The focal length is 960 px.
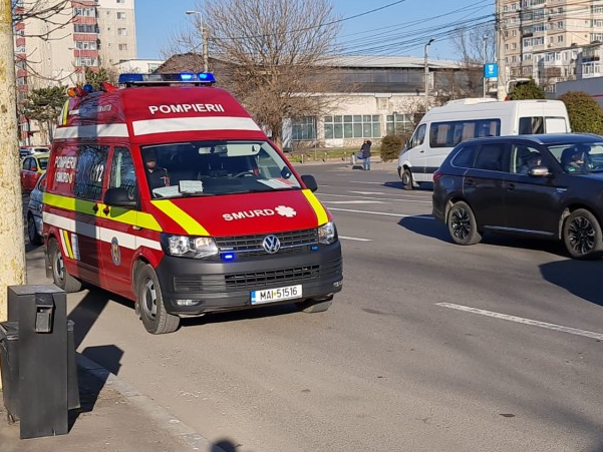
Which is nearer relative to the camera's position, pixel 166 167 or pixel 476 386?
pixel 476 386

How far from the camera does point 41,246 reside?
18215 mm

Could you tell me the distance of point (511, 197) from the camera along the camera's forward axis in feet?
48.1

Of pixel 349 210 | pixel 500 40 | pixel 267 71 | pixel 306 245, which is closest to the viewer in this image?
pixel 306 245

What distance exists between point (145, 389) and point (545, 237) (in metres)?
8.24

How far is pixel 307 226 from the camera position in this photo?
932 centimetres

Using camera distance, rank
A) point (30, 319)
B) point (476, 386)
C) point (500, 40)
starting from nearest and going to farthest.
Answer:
point (30, 319) < point (476, 386) < point (500, 40)

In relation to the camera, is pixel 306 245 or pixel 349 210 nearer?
pixel 306 245

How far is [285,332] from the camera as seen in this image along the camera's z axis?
9533 mm

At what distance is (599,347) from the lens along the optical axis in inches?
330

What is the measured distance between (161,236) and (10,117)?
2536mm

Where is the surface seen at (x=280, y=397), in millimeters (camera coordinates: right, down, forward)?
(-158, 1294, 7239)

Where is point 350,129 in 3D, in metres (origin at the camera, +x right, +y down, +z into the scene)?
(4.09, -8.02, 79.68)

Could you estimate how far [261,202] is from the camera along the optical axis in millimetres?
9464

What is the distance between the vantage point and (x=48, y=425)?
240 inches

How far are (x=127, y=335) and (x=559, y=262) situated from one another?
263 inches

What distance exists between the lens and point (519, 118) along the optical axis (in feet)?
79.7

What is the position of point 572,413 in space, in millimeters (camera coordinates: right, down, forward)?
(1861, 1290, 6496)

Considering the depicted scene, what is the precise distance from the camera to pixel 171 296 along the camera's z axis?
9.06 m

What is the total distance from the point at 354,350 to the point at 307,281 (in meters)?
0.98

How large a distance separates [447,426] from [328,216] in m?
3.75

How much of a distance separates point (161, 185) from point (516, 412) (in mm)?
4619

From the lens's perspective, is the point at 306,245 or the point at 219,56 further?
the point at 219,56
